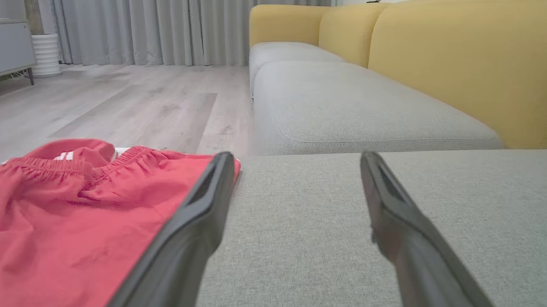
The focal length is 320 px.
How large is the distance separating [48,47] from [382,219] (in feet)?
11.537

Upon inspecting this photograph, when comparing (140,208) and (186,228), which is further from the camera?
(140,208)

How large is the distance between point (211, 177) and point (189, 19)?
3852mm

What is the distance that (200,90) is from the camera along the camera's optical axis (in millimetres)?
2543

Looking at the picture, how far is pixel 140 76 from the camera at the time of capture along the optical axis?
304.5cm

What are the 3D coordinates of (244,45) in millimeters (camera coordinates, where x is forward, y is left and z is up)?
(3675, 343, 1277)

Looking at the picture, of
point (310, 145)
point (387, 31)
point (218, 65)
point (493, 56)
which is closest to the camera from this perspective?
point (310, 145)

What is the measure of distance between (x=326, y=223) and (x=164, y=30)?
3.747m

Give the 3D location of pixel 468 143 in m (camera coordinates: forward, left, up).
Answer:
(0.684, -0.445, 0.022)

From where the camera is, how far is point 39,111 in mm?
1953

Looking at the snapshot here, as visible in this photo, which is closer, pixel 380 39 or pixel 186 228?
pixel 186 228

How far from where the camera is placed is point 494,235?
29.1 centimetres

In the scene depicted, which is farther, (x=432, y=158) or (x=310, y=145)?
(x=310, y=145)

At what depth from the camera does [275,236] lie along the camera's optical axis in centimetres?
30.2

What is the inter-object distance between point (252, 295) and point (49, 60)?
3404 millimetres

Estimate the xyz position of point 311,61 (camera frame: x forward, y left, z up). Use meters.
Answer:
(1.526, -0.189, 0.456)

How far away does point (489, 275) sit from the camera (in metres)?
0.251

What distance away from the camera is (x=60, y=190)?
0.307 m

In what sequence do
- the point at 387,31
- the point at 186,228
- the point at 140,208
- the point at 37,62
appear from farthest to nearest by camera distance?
the point at 37,62
the point at 387,31
the point at 140,208
the point at 186,228

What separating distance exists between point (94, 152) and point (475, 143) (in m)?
0.744

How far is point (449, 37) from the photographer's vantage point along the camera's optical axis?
3.198 feet

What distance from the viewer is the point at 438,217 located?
319 mm

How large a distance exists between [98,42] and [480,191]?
4046 mm
